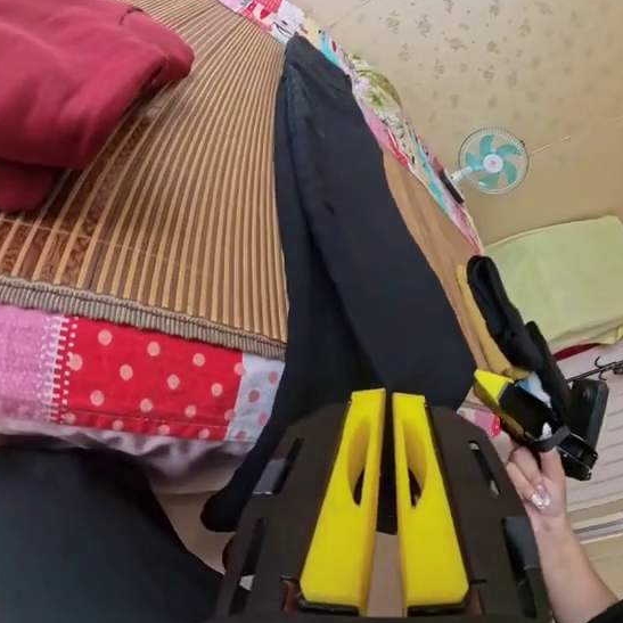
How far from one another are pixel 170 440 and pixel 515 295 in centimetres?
254.4

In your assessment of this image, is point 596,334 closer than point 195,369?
No

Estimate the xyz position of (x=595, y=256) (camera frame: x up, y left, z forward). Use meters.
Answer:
(0.591, -2.112, 1.854)

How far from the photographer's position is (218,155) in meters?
0.352

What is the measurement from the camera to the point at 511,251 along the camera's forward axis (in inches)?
88.73

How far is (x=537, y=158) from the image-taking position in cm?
167.1

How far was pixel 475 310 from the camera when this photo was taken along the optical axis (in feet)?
2.842

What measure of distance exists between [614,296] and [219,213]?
2.671 m

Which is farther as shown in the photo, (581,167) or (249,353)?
(581,167)

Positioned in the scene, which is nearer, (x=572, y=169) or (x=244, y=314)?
(x=244, y=314)

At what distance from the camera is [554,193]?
1.859m

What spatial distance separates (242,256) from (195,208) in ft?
0.210

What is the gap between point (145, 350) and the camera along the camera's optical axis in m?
0.209

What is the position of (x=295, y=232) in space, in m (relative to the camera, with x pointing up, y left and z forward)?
(0.086, 0.019, 0.358)

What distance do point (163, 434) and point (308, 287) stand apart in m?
0.185

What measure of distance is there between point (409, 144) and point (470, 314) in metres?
0.912

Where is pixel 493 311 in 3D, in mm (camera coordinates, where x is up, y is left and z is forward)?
(22, -525, 840)

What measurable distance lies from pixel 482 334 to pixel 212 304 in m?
0.796

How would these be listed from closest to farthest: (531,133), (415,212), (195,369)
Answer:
(195,369) → (415,212) → (531,133)

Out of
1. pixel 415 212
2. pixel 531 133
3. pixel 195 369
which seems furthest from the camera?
pixel 531 133

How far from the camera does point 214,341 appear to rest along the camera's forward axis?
9.50 inches

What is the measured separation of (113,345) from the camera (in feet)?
0.641

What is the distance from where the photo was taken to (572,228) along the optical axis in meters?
2.011
